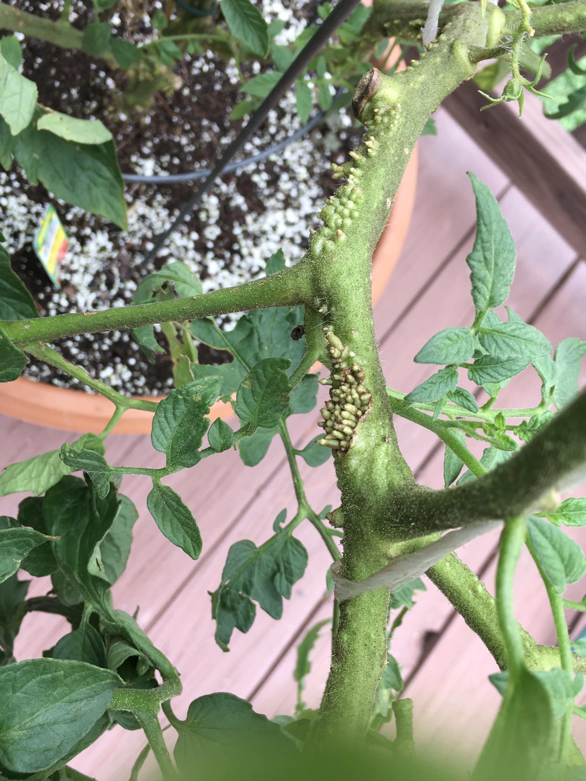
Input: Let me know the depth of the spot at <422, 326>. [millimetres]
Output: 663 mm
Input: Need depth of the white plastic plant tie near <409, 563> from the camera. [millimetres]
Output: 239 mm
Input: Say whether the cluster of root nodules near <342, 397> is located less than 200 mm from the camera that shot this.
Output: no
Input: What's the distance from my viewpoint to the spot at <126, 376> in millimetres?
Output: 565 mm
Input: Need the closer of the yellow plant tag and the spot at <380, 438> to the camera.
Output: the spot at <380, 438>
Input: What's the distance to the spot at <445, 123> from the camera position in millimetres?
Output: 690 mm
